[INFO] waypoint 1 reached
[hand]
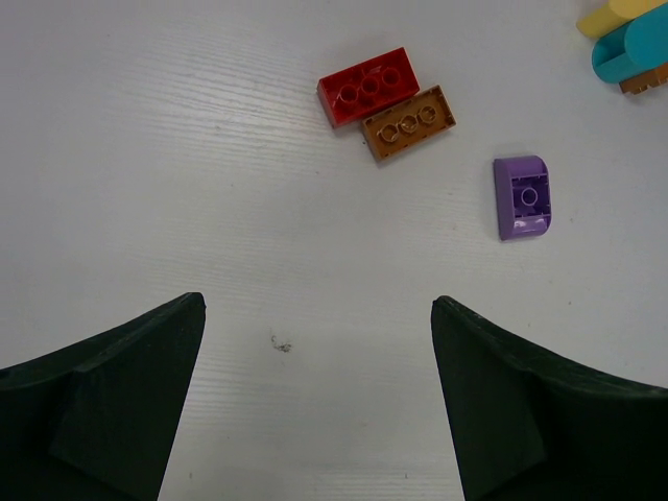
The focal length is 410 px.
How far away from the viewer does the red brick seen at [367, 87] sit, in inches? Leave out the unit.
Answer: 10.9
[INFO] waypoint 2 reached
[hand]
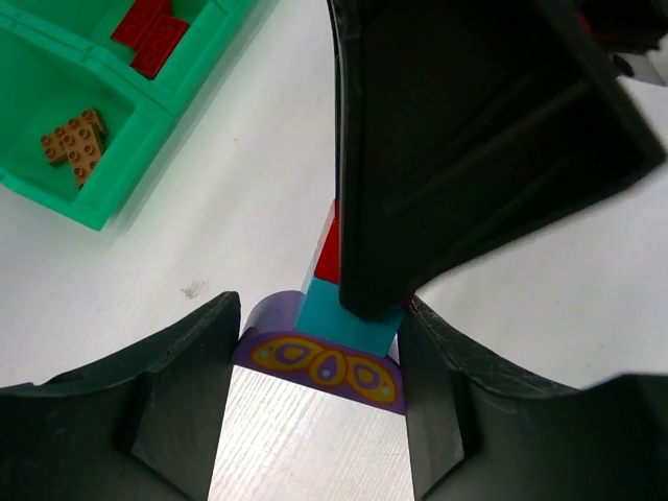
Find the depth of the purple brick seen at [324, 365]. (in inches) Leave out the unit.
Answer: 5.2
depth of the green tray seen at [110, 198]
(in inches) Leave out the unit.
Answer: 13.5
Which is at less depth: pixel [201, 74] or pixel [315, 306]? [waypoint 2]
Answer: pixel [315, 306]
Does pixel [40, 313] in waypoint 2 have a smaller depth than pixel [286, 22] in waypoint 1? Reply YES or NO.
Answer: NO
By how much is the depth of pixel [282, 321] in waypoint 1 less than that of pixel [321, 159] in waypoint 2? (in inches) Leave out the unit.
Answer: 2.1
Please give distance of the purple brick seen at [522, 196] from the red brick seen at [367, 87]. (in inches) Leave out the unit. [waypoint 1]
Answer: 5.4
